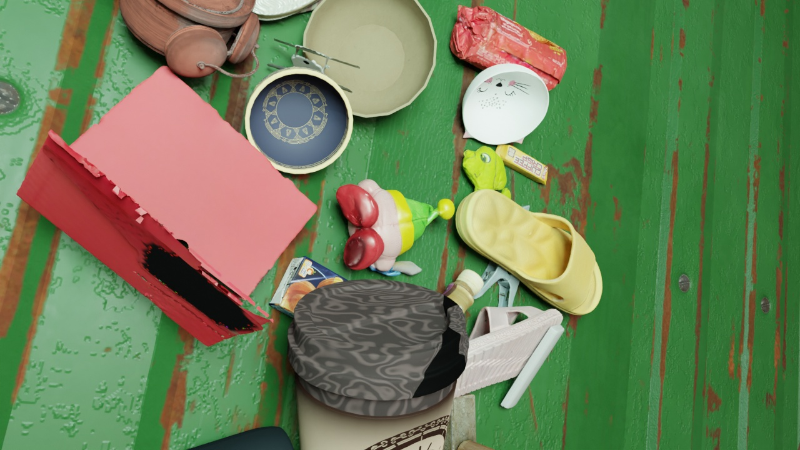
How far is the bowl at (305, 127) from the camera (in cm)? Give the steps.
Edge pixels: (244, 120), (353, 120)
True span across the line of sight ≈ 11.9 cm
Span in the image = 353 - 244 = 109 px
Focal length ≈ 570 px
Depth = focal length · true span / span in the image = 570 · 11.9 / 109 = 62.2 cm
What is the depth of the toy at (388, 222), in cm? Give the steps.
Edge pixels: (339, 204), (454, 205)
True span across the line of sight ≈ 13.6 cm
Span in the image = √((454 - 339)² + (205 - 204)²) = 115 px
Depth = focal length · true span / span in the image = 570 · 13.6 / 115 = 67.4 cm
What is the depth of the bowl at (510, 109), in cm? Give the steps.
Edge pixels: (461, 104), (549, 104)
True span across the line of sight ≈ 11.6 cm
Span in the image = 549 - 461 = 88 px
Depth = focal length · true span / span in the image = 570 · 11.6 / 88 = 75.1 cm
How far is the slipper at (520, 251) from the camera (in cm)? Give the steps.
Edge pixels: (464, 197), (601, 295)
True span across the line of sight ≈ 22.1 cm
Span in the image = √((601 - 464)² + (295 - 197)²) = 168 px
Depth = focal length · true span / span in the image = 570 · 22.1 / 168 = 75.0 cm
